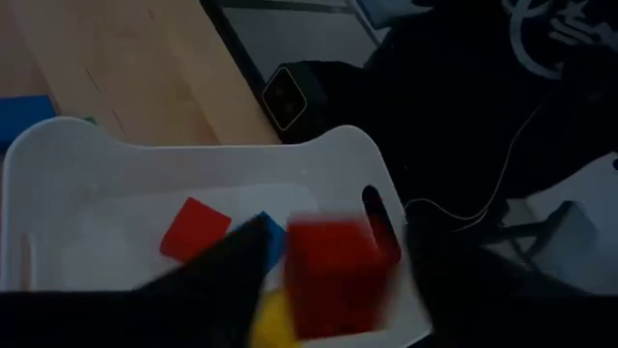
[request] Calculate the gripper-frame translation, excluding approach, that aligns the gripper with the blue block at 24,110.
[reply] 18.1 cm to the left, then 3.0 cm up.
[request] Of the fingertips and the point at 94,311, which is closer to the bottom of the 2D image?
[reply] The point at 94,311.
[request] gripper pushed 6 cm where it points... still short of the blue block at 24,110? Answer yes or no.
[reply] Yes.
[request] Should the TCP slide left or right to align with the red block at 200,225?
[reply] Left.
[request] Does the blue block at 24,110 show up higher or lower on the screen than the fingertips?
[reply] Higher.
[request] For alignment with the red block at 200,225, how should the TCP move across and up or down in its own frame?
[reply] 7.8 cm to the left, then 3.8 cm down.
